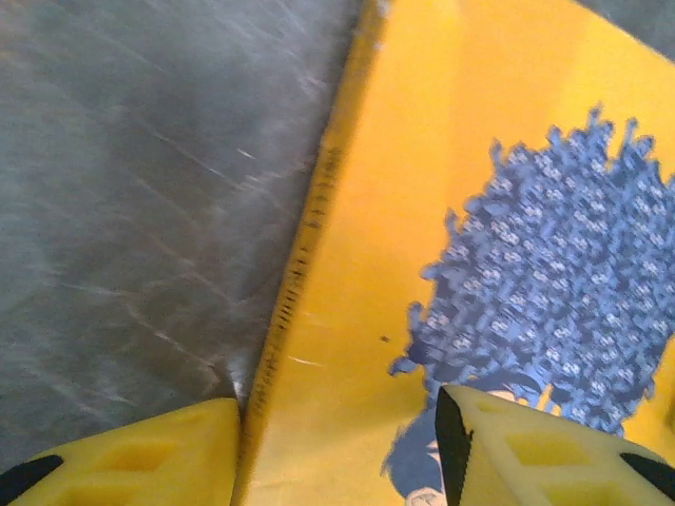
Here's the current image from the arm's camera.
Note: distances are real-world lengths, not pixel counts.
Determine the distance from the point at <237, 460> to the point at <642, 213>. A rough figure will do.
4 in.
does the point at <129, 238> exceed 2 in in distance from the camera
Yes.
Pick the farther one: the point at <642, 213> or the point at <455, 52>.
The point at <642, 213>.
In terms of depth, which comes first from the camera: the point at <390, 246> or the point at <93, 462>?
The point at <93, 462>.
